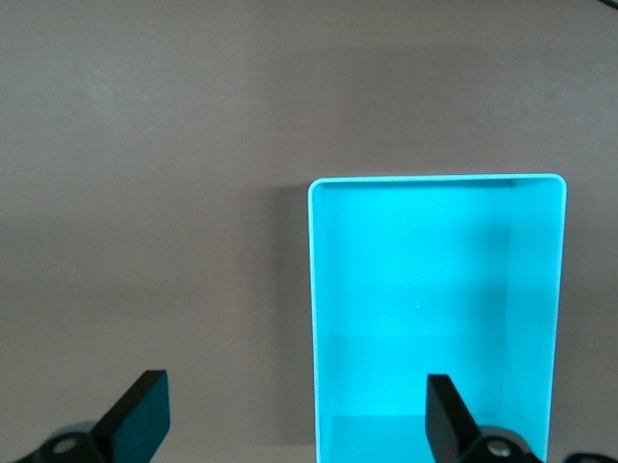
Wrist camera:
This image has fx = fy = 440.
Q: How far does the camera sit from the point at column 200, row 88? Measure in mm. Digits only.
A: 498
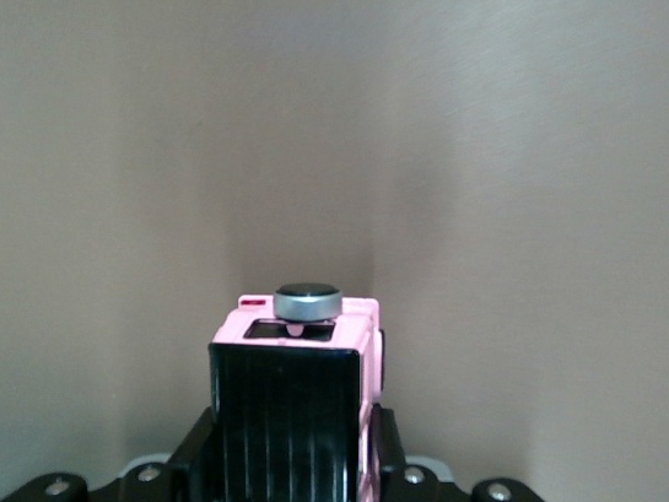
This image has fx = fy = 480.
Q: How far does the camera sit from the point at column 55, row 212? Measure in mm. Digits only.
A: 216
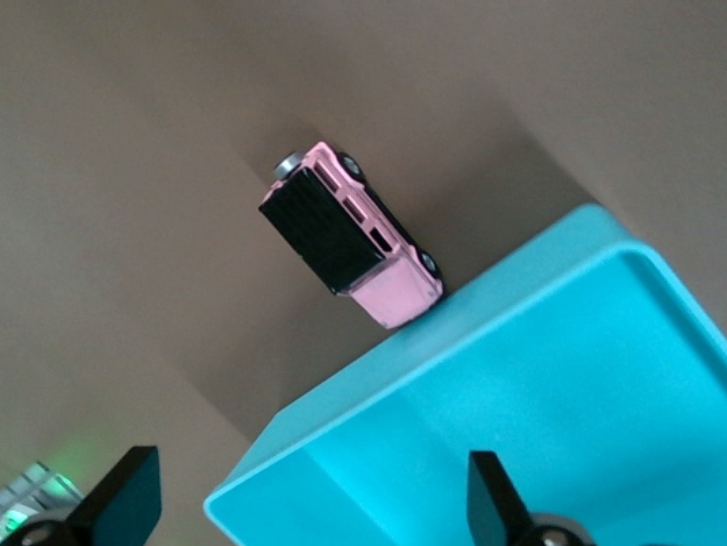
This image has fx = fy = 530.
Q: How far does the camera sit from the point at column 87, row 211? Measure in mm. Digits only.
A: 401
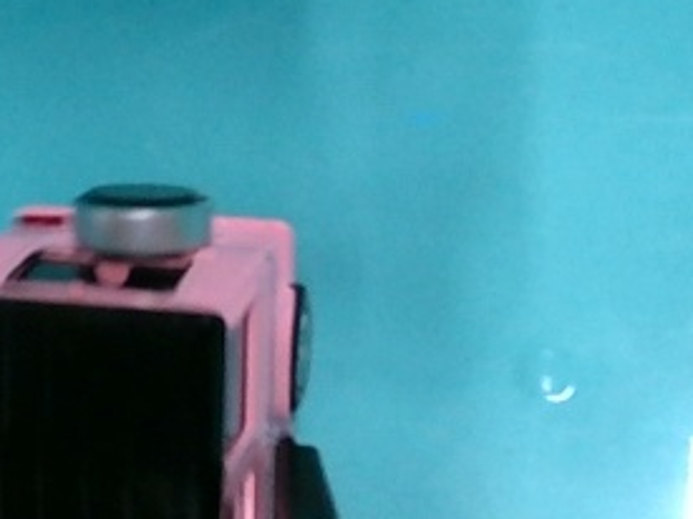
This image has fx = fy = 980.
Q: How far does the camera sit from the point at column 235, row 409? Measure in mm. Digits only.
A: 134
